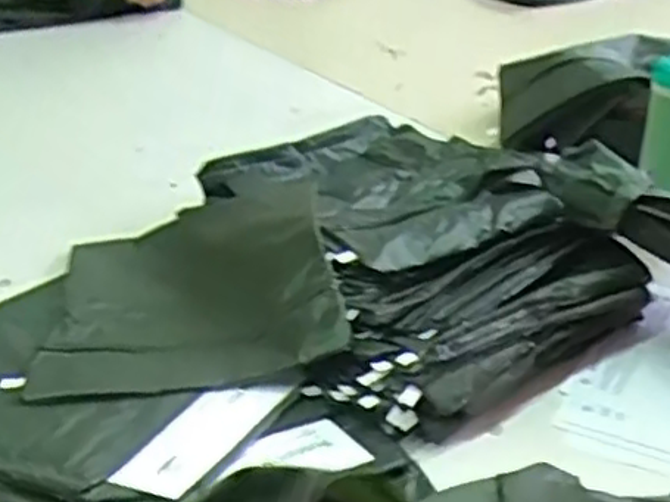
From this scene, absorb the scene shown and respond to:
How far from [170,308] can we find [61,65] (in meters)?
0.837

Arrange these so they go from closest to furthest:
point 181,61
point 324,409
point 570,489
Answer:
1. point 570,489
2. point 324,409
3. point 181,61

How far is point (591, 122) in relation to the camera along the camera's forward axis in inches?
44.95

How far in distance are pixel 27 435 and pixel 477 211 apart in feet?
1.477

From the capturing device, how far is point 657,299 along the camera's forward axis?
0.855m

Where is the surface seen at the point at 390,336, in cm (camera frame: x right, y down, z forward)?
(4.5, 6.9, 71.3)

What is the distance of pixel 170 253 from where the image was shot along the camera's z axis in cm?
89.0

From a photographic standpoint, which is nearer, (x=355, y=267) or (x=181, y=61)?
(x=355, y=267)

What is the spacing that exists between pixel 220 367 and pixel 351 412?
11.8 centimetres

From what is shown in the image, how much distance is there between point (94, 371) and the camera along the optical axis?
0.729m

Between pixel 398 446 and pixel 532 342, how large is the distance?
0.156 m

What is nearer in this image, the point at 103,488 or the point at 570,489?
the point at 570,489

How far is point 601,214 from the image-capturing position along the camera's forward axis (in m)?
0.791

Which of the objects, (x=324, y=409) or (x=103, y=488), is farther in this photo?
(x=324, y=409)

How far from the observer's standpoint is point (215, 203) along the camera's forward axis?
0.954m

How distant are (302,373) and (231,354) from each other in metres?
0.069

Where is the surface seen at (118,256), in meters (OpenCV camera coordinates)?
(-0.215, 0.006, 0.887)

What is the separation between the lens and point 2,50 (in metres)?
1.517

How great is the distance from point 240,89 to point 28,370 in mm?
611

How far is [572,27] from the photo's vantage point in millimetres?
2135

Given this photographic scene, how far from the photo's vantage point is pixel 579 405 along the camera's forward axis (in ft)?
2.398

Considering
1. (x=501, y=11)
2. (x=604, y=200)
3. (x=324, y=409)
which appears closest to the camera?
(x=324, y=409)

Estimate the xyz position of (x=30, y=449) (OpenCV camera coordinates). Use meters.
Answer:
(-0.219, 0.143, 0.639)
